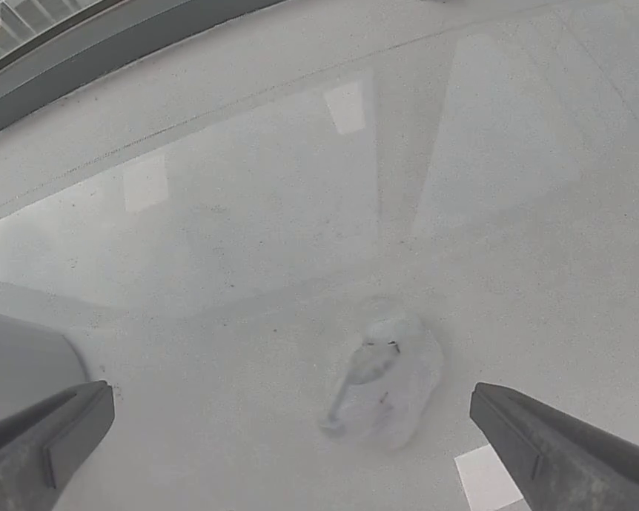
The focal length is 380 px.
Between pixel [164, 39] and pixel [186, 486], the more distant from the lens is pixel [164, 39].
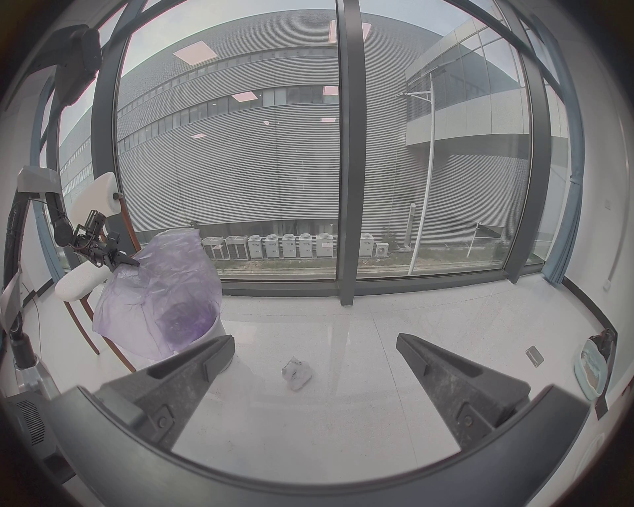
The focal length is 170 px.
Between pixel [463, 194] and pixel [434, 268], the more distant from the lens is pixel [434, 268].
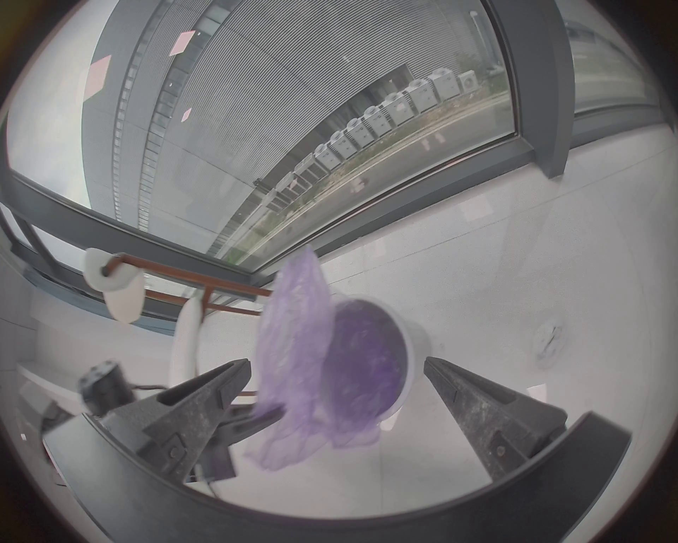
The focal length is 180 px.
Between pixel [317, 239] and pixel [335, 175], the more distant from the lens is pixel [317, 239].
